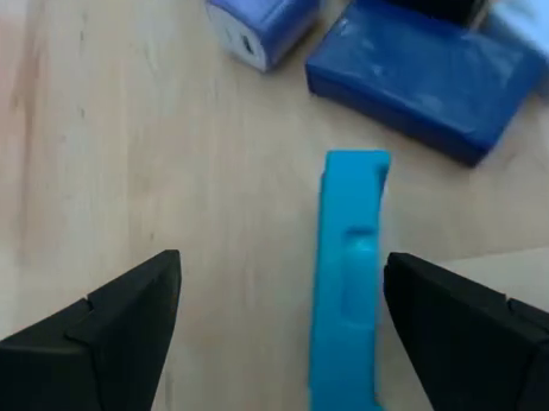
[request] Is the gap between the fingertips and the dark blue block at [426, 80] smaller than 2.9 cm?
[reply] no
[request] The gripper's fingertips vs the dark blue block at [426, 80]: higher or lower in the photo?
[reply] lower
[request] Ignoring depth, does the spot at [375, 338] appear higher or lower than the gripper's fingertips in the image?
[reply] lower
